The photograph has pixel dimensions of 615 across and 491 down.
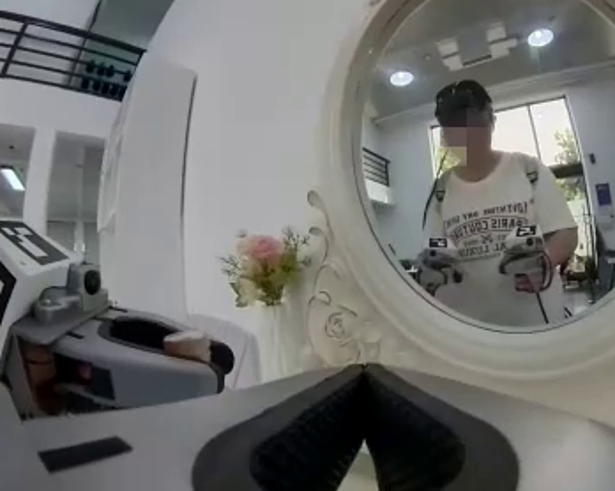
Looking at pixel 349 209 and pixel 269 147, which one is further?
pixel 269 147

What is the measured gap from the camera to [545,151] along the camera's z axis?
0.241 m

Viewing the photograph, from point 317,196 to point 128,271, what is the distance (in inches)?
33.18

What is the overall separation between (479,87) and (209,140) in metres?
0.860

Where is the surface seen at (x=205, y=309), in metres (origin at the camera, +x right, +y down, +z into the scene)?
(-0.349, 0.218, 0.904)

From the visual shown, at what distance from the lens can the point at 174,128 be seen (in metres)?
1.051

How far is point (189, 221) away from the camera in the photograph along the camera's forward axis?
3.293 feet

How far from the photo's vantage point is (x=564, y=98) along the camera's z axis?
21.3 centimetres

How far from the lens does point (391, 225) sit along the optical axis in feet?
1.278

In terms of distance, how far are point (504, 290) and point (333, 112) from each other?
1.271 feet

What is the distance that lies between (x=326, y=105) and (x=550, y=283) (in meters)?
0.446

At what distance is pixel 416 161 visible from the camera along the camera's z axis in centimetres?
36.5

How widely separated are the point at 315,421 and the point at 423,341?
0.297 m

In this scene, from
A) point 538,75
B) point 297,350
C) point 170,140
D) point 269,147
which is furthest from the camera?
point 170,140

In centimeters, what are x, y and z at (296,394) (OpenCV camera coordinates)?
(-0.5, 4.8, 8.1)

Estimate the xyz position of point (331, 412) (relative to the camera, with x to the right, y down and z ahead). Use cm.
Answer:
(0.6, 5.4, 7.8)

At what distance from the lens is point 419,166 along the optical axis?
0.361 m

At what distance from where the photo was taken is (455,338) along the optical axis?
0.286 meters

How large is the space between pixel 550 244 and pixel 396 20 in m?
0.453

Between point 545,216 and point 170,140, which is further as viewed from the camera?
point 170,140

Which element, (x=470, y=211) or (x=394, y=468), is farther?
(x=470, y=211)

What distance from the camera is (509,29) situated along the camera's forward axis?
249 mm

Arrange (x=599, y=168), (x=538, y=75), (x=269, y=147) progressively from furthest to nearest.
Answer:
(x=269, y=147), (x=538, y=75), (x=599, y=168)
